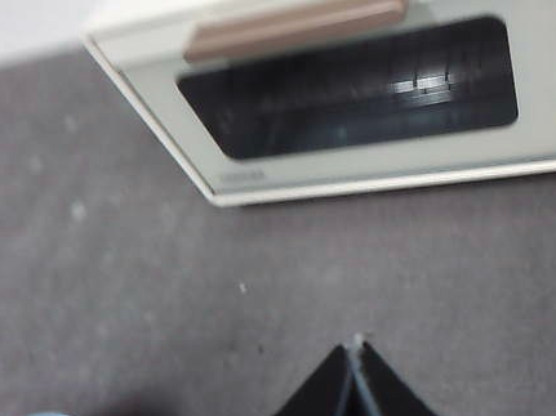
the handle located at (363, 12) side-to-side offset (mm; use signs: + is left) ... -4
TCP to the handle located at (363, 12) along tool axis (mm) ... 207
Tool tip up/down in camera frame to the handle located at (363, 12) ... up
